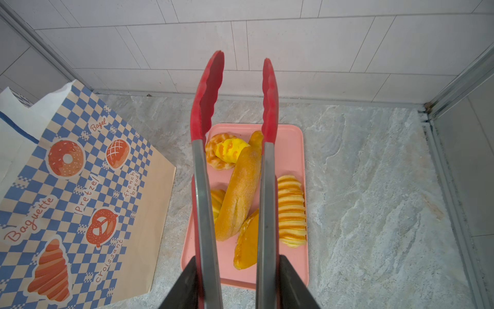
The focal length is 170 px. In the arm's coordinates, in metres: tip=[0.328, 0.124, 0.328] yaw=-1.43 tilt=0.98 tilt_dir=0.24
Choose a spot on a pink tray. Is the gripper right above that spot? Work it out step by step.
Pink tray: pixel (289, 146)
Going straight down, the gripper lands at: (257, 268)
Error right in the image ≈ 0.103 m
Error up in the image ≈ 0.269 m
Image right, in the arm's axes = (cos(yaw), sin(yaw)) = (cos(-1.43), sin(-1.43)) = (0.140, -0.990)
Image up, in the arm's axes = (-sin(yaw), cos(yaw)) = (0.990, 0.140)
Move = error right × image right + error up × image up = 0.103 × (0.140, -0.990) + 0.269 × (0.990, 0.140) = (0.281, -0.064) m
New position = tip + move = (0.328, 0.124) + (0.281, -0.064) = (0.609, 0.060) m
Distance to move = √(0.281² + (-0.064)²) = 0.288 m
Lined up (within 0.02 m)? 0.288 ≥ 0.02, so no
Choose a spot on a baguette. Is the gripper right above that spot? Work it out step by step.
Baguette: pixel (244, 180)
Going straight down, the gripper lands at: (257, 268)
Error right in the image ≈ -0.012 m
Error up in the image ≈ 0.139 m
Image right, in the arm's axes = (cos(yaw), sin(yaw)) = (cos(-1.43), sin(-1.43)) = (0.140, -0.990)
Image up, in the arm's axes = (-sin(yaw), cos(yaw)) = (0.990, 0.140)
Move = error right × image right + error up × image up = -0.012 × (0.140, -0.990) + 0.139 × (0.990, 0.140) = (0.136, 0.031) m
New position = tip + move = (0.328, 0.124) + (0.136, 0.031) = (0.464, 0.155) m
Distance to move = √(0.136² + 0.031²) = 0.139 m
Lined up (within 0.02 m)? 0.139 ≥ 0.02, so no
